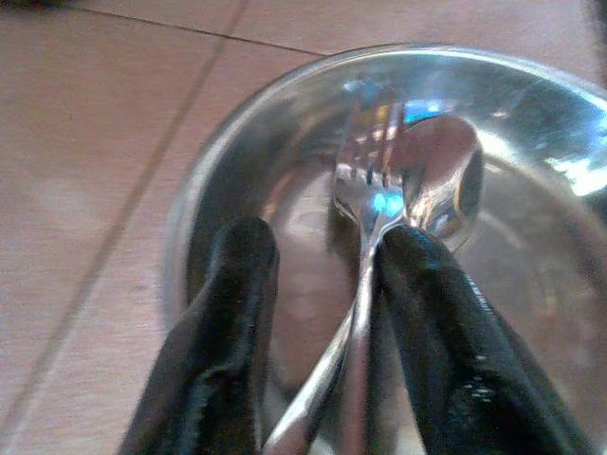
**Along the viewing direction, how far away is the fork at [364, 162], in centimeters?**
13.6 centimetres

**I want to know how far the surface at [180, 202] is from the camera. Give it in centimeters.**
14.1 centimetres

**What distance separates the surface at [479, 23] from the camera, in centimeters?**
20.3 centimetres

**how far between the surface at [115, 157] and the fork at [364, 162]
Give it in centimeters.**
10.1 centimetres

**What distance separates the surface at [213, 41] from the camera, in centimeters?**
19.2 centimetres

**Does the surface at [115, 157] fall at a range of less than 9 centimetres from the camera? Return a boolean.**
false

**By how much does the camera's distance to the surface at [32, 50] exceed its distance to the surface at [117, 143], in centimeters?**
2.4 centimetres

